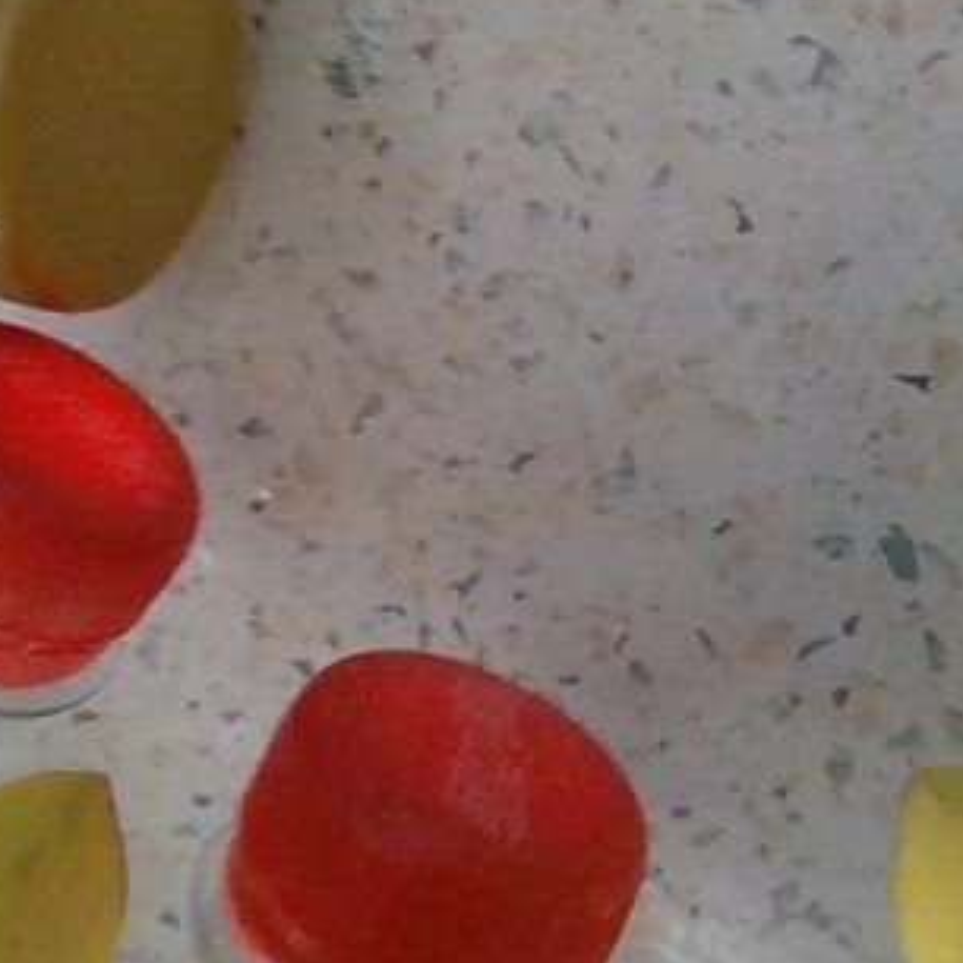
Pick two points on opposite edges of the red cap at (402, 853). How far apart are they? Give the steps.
True size: about 2.8 cm
Opposite edges: (255, 780), (608, 956)
Size in pixels = sqrt((608 - 255)^2 + (956 - 780)^2) = 394 px
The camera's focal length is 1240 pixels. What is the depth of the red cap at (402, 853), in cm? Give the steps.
Depth = focal length * true size / size in pixels = 1240 * 2.8 / 394 = 8.8 cm
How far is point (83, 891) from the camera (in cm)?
8.6
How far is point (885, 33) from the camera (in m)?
0.110
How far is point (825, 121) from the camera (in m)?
0.112
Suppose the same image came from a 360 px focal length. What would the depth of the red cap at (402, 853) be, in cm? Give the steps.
Depth = focal length * true size / size in pixels = 360 * 2.8 / 394 = 2.6 cm
